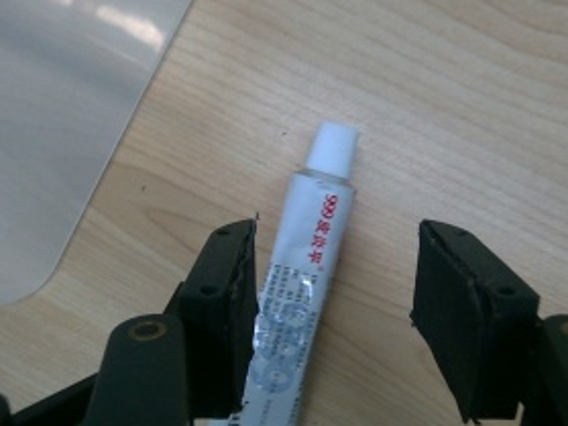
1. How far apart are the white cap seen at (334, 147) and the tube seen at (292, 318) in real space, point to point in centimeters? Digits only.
5.7
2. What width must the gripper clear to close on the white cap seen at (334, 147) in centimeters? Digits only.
1.3
